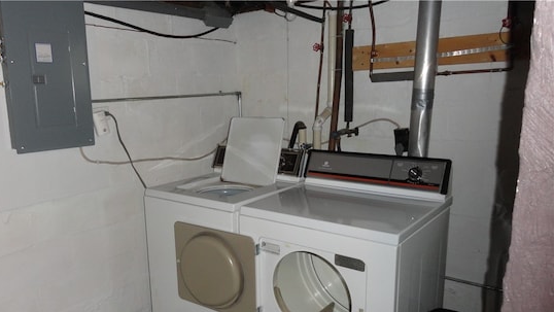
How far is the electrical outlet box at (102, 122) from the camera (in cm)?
212.9
